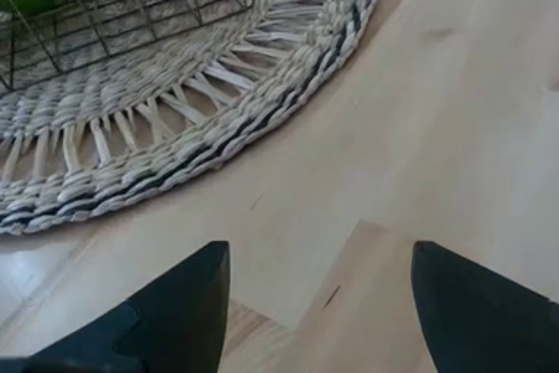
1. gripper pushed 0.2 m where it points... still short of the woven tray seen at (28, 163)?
No
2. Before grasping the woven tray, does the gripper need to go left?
Yes
